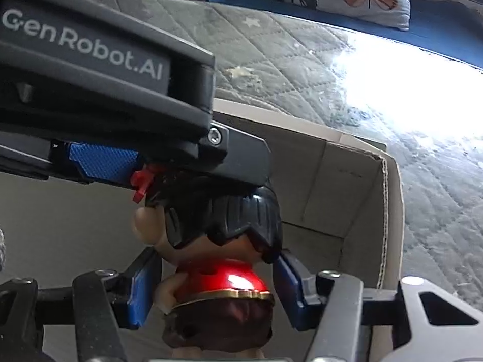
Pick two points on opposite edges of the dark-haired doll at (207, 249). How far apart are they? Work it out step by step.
Real span ≈ 5.5 cm
Endpoints: (207, 177), (207, 349)
Span in pixels = 349 - 177 = 172 px
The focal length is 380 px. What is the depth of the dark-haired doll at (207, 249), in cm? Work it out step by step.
Depth = focal length * real span / span in pixels = 380 * 5.5 / 172 = 12.2 cm
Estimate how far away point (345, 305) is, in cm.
7.8
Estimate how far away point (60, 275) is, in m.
0.193
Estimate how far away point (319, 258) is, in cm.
20.2
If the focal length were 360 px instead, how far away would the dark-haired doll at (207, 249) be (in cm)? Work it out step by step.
Depth = focal length * real span / span in pixels = 360 * 5.5 / 172 = 11.5 cm
